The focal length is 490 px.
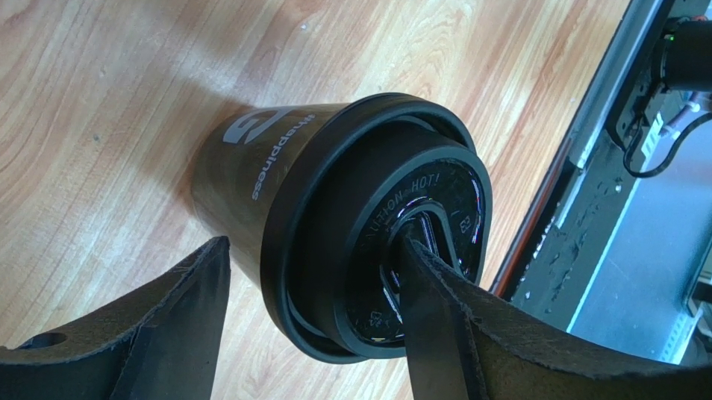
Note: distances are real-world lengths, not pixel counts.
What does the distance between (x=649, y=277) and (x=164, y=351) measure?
0.68 meters

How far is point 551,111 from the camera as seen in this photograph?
1.290 feet

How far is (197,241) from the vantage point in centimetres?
21.8

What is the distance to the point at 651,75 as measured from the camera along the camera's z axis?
18.63 inches

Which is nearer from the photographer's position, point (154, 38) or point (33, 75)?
point (33, 75)

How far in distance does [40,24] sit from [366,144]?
12.3cm

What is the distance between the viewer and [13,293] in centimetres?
17.2

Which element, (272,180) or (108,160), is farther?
(108,160)

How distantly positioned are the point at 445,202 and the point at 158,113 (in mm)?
122

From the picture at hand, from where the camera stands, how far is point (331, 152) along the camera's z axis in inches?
5.07

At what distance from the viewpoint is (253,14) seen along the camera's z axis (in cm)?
20.9

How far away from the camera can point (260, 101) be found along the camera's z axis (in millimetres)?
223

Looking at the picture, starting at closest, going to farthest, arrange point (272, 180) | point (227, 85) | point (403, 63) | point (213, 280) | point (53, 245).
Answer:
point (213, 280) → point (272, 180) → point (53, 245) → point (227, 85) → point (403, 63)

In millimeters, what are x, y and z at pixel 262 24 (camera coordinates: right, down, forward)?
(-42, -79, 213)

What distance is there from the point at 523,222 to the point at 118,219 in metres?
0.32

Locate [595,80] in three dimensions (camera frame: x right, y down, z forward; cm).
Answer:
(20.2, -10.2, 42.7)

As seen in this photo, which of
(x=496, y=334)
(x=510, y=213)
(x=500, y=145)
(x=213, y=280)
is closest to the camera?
(x=496, y=334)

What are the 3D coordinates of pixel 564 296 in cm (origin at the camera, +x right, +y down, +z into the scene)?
(19.6, 9.1, 47.6)

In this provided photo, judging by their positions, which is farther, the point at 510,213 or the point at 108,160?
the point at 510,213

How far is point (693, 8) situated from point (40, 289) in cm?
59.3

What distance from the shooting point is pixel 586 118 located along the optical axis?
43.5 cm

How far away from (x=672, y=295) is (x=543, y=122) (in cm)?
47.8

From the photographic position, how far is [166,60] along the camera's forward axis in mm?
189
